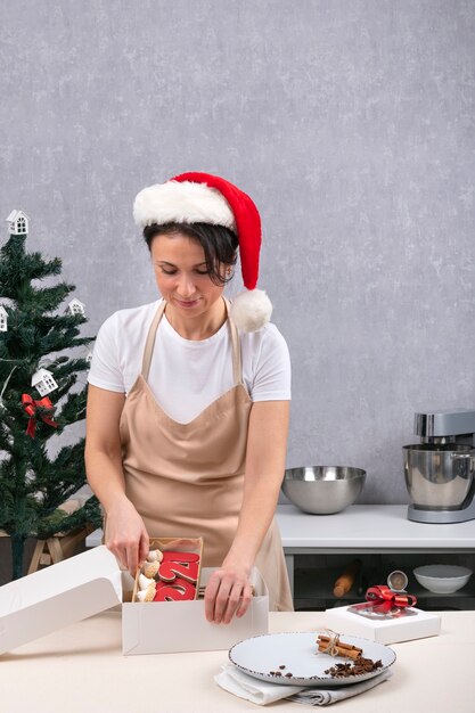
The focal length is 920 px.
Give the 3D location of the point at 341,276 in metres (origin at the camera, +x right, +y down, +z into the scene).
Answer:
(0.37, -0.29, 3.27)

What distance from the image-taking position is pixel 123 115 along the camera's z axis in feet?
10.7

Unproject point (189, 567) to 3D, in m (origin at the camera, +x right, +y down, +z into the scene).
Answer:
(-0.09, 0.38, 1.63)

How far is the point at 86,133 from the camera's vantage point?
3270 mm

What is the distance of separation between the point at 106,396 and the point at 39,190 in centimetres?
155

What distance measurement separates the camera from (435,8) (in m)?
3.22

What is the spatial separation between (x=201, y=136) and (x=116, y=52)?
16.5 inches

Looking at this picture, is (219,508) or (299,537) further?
(299,537)

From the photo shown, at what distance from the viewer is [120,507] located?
1.75 metres

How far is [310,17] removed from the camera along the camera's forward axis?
10.5 feet

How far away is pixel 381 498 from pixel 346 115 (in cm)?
137

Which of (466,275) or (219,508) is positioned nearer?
(219,508)

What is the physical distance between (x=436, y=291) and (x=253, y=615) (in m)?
1.95

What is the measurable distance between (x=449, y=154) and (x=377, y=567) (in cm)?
146

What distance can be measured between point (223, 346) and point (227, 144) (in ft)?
4.71

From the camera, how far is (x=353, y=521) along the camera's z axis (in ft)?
9.82

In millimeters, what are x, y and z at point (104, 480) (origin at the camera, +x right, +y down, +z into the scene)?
(-274, 254, 1879)

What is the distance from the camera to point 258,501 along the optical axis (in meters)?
1.82

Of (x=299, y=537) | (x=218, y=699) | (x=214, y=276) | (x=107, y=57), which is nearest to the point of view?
(x=218, y=699)

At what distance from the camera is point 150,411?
2.00 m

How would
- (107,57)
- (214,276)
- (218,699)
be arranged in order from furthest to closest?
(107,57), (214,276), (218,699)

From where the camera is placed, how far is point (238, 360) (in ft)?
6.56
